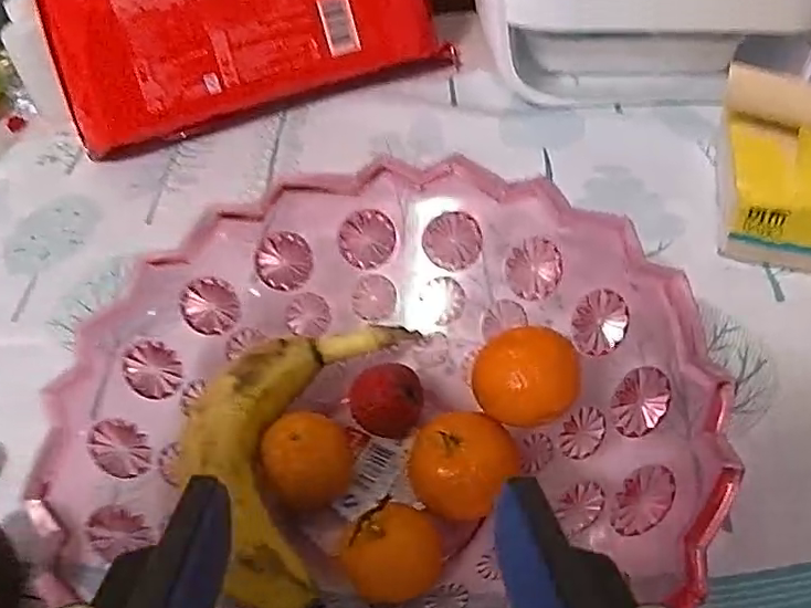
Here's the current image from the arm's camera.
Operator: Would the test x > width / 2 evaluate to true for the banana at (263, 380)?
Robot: no
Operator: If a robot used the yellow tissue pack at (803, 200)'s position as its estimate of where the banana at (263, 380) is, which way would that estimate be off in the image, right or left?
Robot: right
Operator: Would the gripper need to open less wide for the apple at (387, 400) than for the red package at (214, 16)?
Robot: yes
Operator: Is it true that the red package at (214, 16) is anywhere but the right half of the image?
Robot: yes
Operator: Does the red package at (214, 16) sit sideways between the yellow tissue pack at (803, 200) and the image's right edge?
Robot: no
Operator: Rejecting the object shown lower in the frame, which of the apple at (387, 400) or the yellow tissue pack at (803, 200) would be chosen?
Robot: the yellow tissue pack
